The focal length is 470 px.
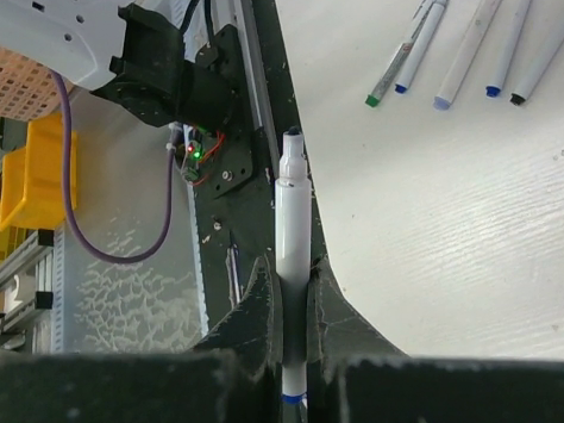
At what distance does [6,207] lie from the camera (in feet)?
2.51

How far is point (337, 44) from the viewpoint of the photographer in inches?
16.57

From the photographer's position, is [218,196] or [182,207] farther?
[182,207]

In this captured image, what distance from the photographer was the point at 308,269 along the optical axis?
12.3 cm

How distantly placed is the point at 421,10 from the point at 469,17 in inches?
1.51

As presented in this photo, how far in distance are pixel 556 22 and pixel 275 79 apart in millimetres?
268

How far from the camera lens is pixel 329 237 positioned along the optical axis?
391 millimetres

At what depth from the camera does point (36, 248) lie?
0.80 m

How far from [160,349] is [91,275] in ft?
0.69

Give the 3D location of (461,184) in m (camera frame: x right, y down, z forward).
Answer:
(0.124, -0.019, 0.315)

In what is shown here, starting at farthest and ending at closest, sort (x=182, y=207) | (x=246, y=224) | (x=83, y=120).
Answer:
(x=83, y=120) > (x=182, y=207) > (x=246, y=224)

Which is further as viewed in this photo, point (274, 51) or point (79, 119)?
point (79, 119)

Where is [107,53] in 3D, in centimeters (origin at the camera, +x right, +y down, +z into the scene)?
(-14.0, -12.8, 37.9)

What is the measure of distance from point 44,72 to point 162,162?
35.3 cm

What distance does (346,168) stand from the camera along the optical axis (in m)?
0.39

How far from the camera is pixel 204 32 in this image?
1.895 ft

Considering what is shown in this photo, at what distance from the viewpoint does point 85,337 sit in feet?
2.17

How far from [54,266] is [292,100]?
541 mm

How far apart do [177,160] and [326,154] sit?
231mm

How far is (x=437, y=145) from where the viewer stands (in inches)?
13.10

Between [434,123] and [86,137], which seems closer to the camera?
[434,123]

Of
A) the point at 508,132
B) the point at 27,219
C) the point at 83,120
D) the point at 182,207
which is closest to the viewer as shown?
the point at 508,132

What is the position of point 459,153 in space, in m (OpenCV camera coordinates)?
(0.125, -0.041, 0.319)
